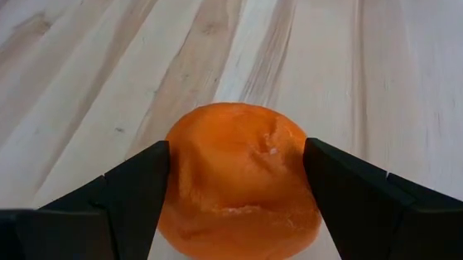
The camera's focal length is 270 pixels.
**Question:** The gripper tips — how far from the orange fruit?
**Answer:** Around 23 millimetres, I'd say.

